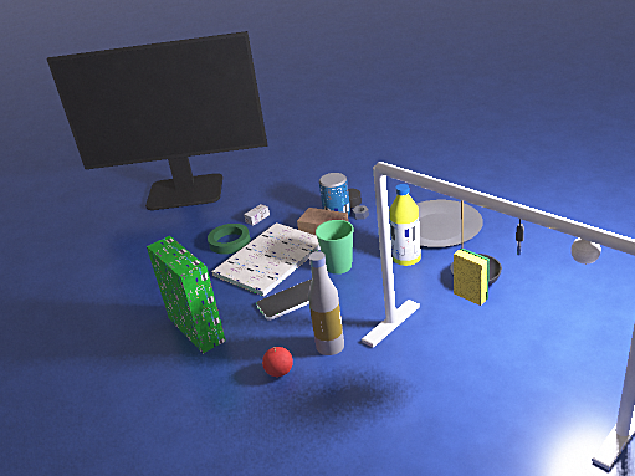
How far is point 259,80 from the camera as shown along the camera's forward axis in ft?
9.283

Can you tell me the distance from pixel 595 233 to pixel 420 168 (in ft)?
3.482

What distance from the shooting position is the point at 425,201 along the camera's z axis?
1862 millimetres

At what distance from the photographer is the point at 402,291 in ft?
5.195

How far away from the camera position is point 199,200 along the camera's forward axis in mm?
2032

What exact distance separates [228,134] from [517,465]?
123.3 cm

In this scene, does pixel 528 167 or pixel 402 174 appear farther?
pixel 528 167

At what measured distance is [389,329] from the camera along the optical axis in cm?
146.4

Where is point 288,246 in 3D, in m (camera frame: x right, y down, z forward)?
(-0.072, 0.022, 1.766)

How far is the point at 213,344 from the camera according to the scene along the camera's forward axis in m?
1.495

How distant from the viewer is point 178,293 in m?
1.446

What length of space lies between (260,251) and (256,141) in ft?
1.330

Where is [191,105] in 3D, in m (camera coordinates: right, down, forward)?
(-0.348, -0.369, 1.950)

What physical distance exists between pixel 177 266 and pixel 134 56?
0.734 meters

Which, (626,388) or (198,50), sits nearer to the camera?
(626,388)

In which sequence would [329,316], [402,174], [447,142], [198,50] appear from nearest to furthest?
[402,174] → [329,316] → [198,50] → [447,142]

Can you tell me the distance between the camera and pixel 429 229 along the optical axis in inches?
69.85

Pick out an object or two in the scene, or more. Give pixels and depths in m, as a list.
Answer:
- bottle (404, 228): 1.604 m
- box (187, 293): 1.401 m
- cup (336, 249): 1.616 m
- monitor (163, 108): 1.953 m
